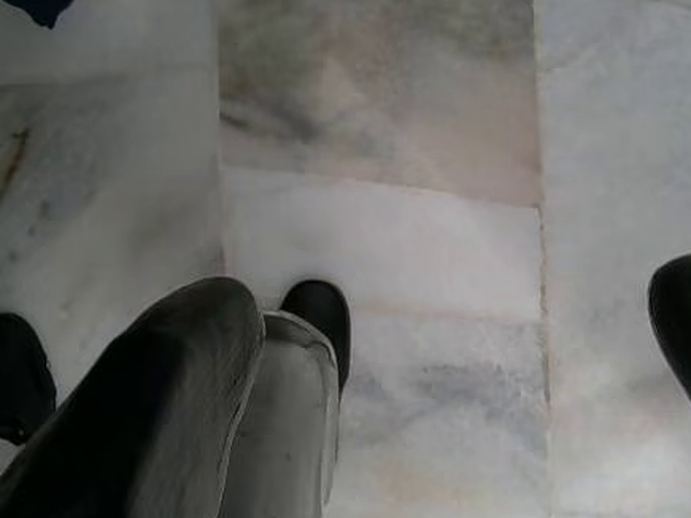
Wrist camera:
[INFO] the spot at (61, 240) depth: 0.61 m
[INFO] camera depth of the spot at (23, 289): 0.61 m
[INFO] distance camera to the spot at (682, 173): 0.60 m
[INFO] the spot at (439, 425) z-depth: 0.61 m
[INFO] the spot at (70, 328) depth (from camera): 0.62 m
